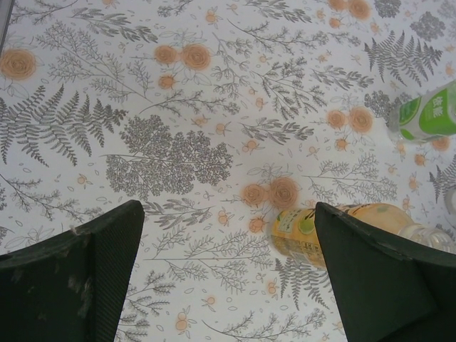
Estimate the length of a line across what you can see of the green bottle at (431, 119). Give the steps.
Actual size: about 6.0 cm
Edge pixels: (421, 96), (440, 137)
Apparent size = sqrt((440 - 421)^2 + (137 - 96)^2) = 45 px
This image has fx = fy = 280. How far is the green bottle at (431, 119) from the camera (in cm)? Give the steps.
Distance = focal length * actual size / apparent size = 280 * 6.0 / 45 = 37.3 cm
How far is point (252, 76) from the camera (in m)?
0.395
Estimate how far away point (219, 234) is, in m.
0.351
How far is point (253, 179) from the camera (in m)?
0.371
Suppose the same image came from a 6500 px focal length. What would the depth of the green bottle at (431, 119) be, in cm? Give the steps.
Distance = focal length * actual size / apparent size = 6500 * 6.0 / 45 = 866.7 cm
